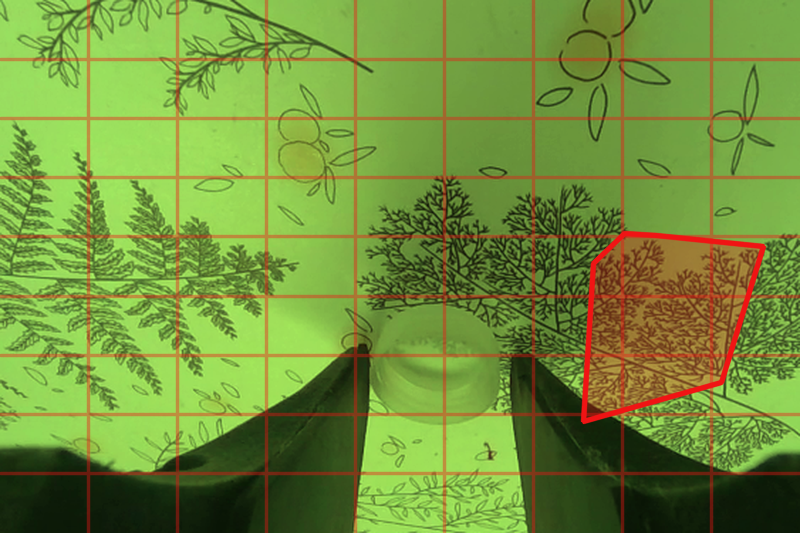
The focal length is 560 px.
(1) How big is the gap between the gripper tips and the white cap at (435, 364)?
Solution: 0.2 centimeters
